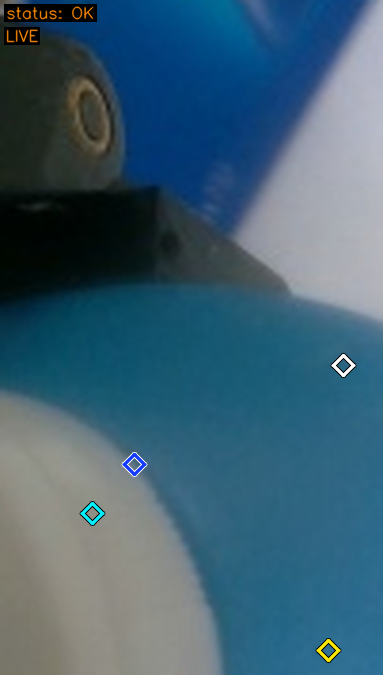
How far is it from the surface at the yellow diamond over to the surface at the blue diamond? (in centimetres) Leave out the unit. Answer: 2.5
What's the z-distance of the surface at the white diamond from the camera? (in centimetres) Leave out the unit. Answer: 8.8
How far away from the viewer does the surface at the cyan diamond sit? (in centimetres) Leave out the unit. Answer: 6.4
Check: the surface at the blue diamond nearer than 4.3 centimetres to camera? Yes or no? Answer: no
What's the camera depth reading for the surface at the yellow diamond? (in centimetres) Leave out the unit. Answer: 7.3
